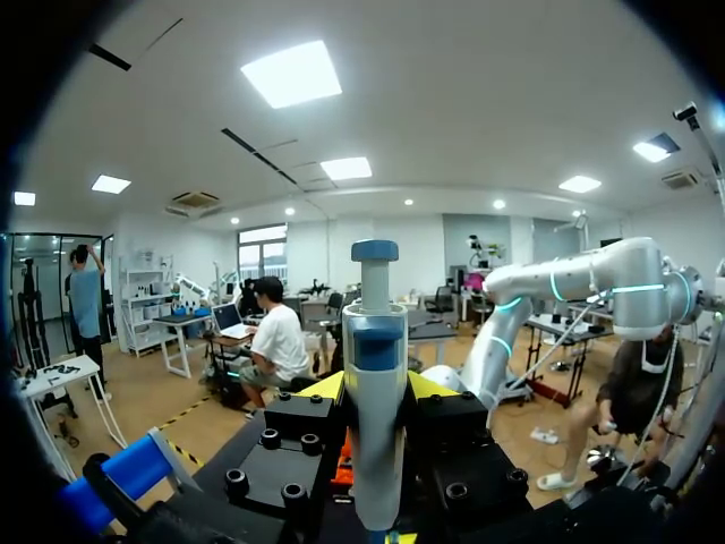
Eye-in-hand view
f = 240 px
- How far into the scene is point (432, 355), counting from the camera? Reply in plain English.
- Somewhere near 3.29 m.
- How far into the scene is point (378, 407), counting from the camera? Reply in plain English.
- Somewhere near 0.09 m.
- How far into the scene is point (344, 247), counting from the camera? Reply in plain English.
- Somewhere near 5.28 m.
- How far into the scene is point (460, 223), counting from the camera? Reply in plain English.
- Somewhere near 5.16 m.
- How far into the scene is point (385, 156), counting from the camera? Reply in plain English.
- Somewhere near 2.68 m.
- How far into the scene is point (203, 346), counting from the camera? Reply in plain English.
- Somewhere near 3.43 m.
